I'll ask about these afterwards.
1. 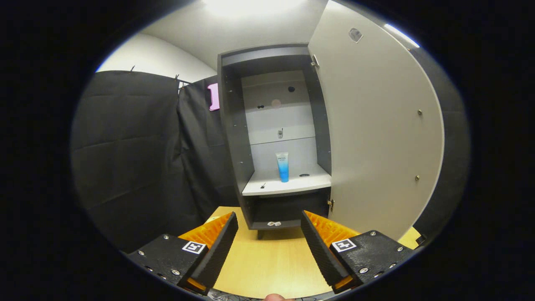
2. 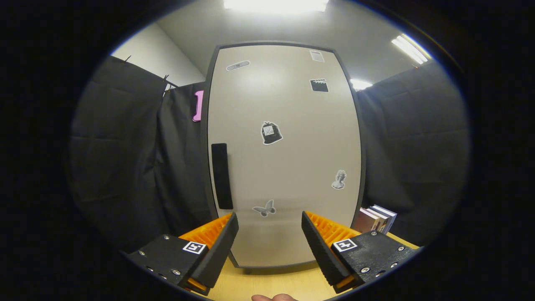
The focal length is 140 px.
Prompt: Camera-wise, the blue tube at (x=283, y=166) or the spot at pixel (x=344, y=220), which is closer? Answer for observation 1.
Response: spot at pixel (x=344, y=220)

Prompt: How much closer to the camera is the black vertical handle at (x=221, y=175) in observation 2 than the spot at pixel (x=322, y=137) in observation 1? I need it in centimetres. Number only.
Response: 31.4

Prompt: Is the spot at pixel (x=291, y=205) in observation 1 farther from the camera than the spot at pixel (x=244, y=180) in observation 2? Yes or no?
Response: Yes.

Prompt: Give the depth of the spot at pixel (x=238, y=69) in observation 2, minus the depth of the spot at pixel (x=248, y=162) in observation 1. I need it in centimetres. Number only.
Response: -40.8

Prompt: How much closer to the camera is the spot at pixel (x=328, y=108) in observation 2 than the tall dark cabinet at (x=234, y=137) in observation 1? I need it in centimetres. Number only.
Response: 24.4

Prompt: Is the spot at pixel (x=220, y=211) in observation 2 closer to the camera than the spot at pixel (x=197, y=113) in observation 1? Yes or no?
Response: Yes.

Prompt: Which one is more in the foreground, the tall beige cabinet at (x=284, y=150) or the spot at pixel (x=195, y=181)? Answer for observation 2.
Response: tall beige cabinet at (x=284, y=150)

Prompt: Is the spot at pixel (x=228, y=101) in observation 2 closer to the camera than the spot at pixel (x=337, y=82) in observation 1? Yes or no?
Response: Yes.

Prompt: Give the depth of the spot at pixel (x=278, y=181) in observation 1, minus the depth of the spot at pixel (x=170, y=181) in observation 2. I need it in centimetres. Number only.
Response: -14.3

